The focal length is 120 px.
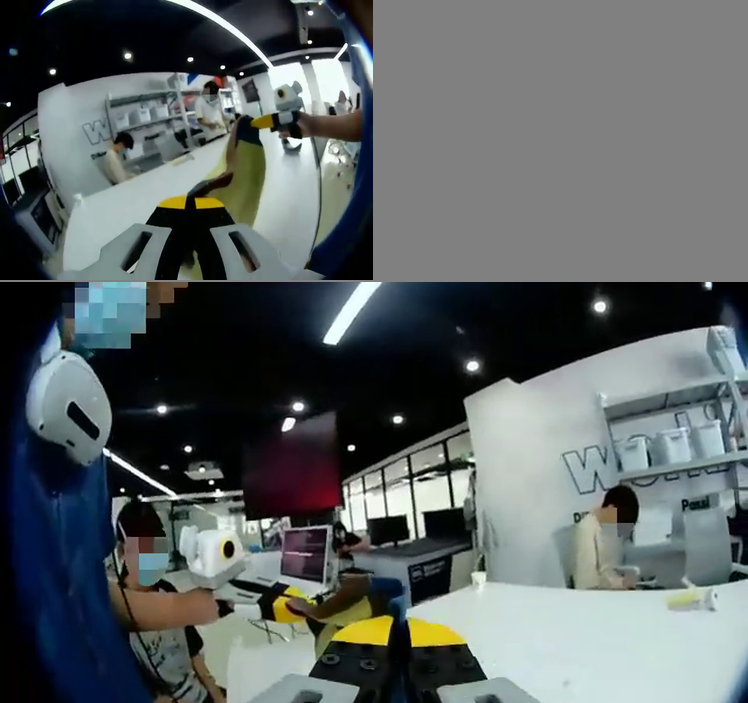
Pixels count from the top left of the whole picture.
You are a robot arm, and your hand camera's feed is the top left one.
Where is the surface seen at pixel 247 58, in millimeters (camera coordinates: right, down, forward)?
(2265, -3183, 3699)

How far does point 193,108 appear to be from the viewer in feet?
10.197

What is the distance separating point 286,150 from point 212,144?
94.5 centimetres

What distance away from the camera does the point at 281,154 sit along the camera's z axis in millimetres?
688

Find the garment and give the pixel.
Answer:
[245, 175]

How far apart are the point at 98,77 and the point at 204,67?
3486 mm

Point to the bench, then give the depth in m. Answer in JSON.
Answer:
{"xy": [134, 204], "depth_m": 0.578}

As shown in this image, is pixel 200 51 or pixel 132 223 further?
pixel 200 51

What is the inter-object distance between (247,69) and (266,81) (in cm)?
107.5

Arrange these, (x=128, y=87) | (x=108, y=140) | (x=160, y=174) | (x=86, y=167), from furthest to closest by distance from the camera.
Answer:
(x=128, y=87)
(x=108, y=140)
(x=86, y=167)
(x=160, y=174)

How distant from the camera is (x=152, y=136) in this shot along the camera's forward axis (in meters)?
2.870

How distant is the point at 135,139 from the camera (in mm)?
2594

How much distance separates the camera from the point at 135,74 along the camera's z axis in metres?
2.599

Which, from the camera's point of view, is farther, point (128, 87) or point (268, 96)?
point (268, 96)

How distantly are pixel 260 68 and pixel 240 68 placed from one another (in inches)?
44.14

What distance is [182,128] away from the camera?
10.958 feet

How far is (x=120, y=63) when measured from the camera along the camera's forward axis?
7.232 ft

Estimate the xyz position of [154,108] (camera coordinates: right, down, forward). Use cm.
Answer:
(-68.0, -62.6, 231.7)

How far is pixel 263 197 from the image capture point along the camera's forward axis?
1.321 feet
